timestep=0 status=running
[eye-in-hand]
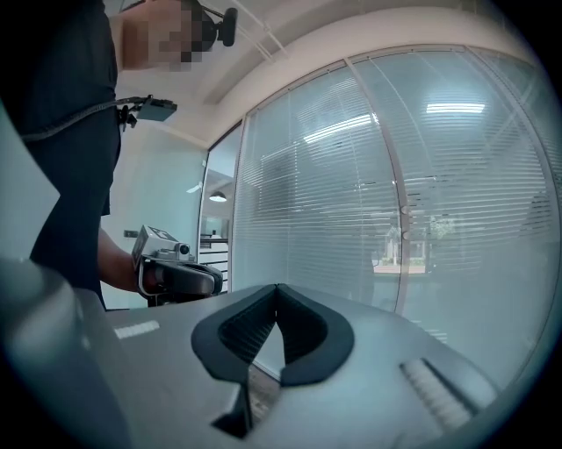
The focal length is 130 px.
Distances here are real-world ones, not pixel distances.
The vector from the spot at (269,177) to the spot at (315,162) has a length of 33.2 centimetres.
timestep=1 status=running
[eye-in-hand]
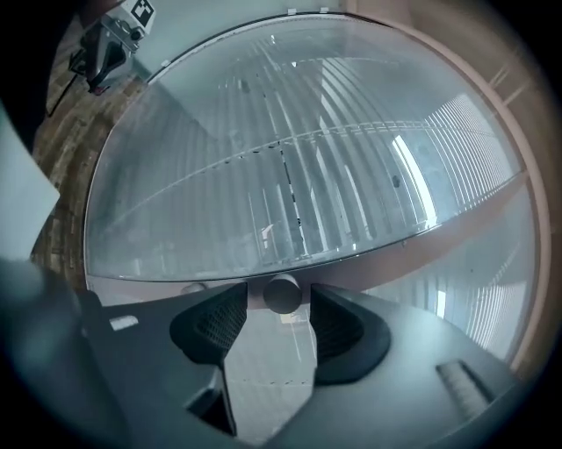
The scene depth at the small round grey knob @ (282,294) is 9.5 centimetres.
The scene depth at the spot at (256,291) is 11.0 centimetres.
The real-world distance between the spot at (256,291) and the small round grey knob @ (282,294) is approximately 2.9 centimetres.
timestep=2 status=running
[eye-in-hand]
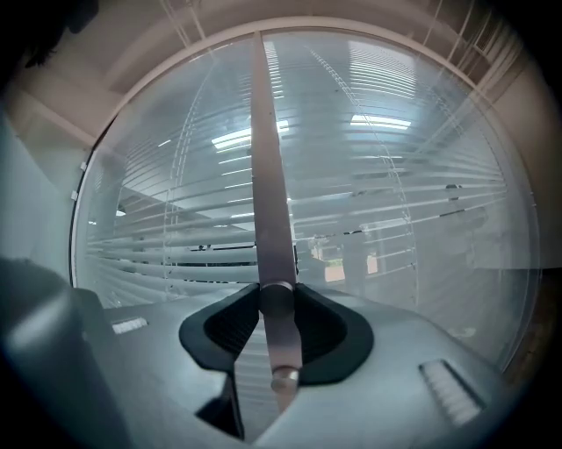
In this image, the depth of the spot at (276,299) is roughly 9.8 centimetres.
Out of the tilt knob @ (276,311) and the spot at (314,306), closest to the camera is the spot at (314,306).
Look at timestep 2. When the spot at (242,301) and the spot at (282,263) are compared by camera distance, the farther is the spot at (282,263).
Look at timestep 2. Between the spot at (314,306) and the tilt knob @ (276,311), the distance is 4.3 centimetres.
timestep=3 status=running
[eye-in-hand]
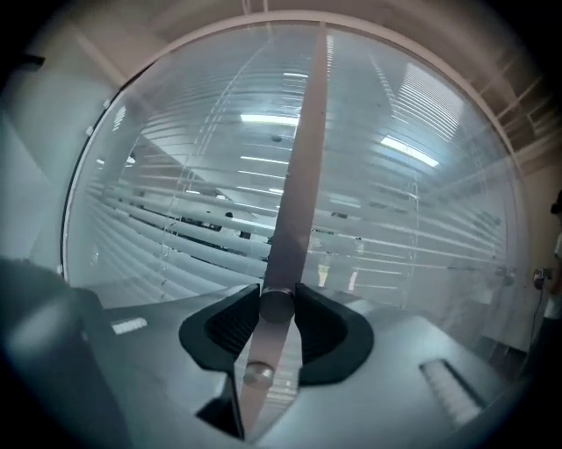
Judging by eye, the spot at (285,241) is 10.7 centimetres from the camera.
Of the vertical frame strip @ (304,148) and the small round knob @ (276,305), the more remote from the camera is the vertical frame strip.
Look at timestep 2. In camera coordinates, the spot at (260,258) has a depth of 11.0 centimetres.
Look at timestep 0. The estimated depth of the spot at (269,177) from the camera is 88.4 centimetres.
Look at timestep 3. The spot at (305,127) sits 12.5 centimetres from the camera.
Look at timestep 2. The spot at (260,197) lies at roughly 11.4 centimetres from the camera.
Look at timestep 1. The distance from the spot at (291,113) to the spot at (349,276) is 22.9 centimetres.
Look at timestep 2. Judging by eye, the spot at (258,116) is 12.7 centimetres from the camera.
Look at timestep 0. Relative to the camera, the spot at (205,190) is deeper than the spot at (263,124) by 69.9 centimetres.
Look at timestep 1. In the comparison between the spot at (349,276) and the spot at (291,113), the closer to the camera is the spot at (349,276).
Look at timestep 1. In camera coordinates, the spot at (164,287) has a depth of 12.6 centimetres.
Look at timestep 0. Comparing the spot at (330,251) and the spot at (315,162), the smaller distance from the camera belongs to the spot at (330,251).
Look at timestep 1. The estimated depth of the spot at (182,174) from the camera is 18.4 centimetres.
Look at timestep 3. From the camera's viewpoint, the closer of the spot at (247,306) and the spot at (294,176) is the spot at (247,306).
